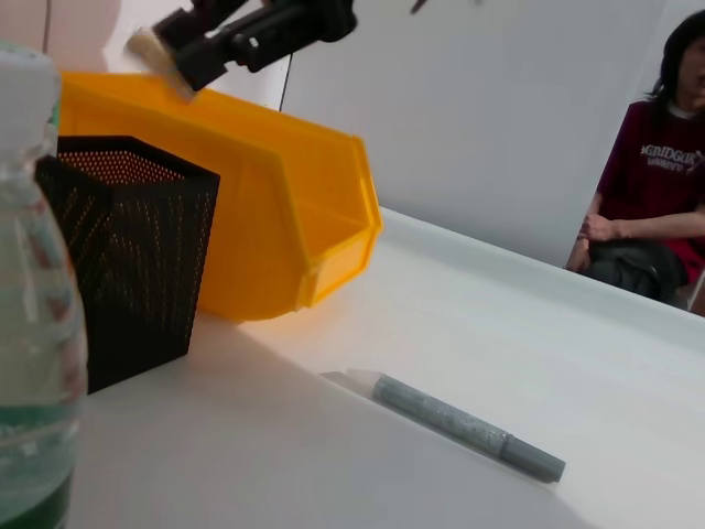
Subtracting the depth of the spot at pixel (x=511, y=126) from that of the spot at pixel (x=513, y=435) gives -0.398 metres.
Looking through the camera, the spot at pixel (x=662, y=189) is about 1.956 metres away.
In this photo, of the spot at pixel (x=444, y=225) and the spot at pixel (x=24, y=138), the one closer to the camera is the spot at pixel (x=24, y=138).
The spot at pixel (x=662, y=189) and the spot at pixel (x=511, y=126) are 1.385 metres apart.
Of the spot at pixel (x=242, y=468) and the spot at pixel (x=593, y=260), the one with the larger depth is the spot at pixel (x=593, y=260).
